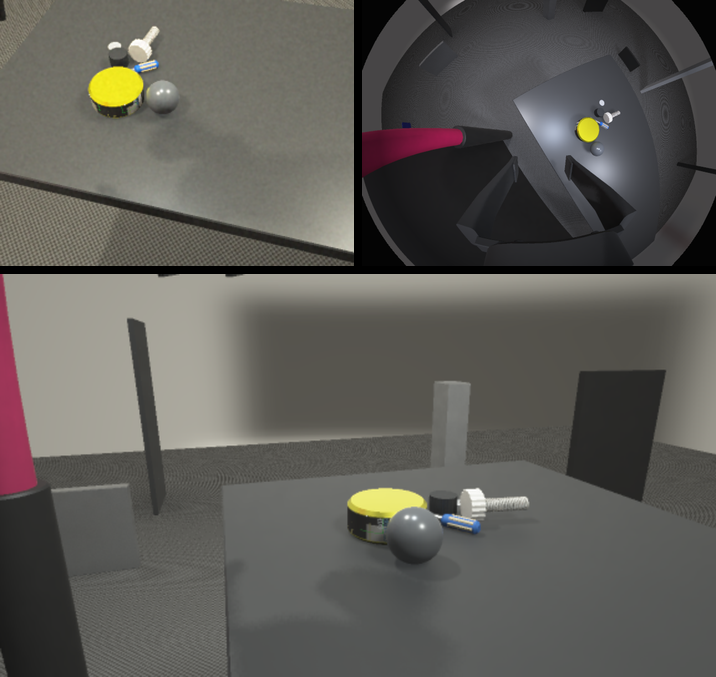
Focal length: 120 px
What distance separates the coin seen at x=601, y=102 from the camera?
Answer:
Approx. 0.40 meters.
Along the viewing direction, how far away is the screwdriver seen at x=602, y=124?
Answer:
Approx. 0.38 meters.
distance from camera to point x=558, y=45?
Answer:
Approx. 1.22 meters.
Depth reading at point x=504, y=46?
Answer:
Approx. 1.21 meters.
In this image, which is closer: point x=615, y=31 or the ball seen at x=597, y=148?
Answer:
The ball seen at x=597, y=148.
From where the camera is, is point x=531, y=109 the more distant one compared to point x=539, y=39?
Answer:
No.
